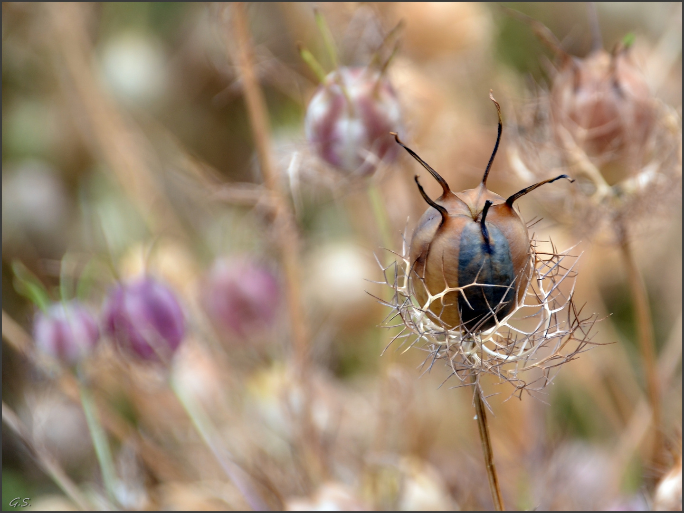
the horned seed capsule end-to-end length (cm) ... 3.8
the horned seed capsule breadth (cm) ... 1.9
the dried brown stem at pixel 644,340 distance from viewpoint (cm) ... 19.6
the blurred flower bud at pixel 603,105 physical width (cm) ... 2.2
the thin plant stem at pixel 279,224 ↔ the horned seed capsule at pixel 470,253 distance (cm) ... 8.9
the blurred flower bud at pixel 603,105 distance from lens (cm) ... 18.5
